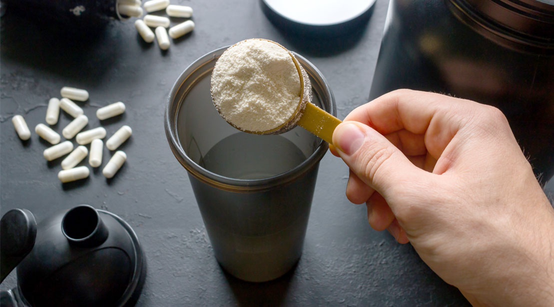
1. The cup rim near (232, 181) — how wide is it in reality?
Around 0.090 m.
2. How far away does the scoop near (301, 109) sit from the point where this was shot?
Around 0.366 m.
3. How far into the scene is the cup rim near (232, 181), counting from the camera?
Around 0.356 m.
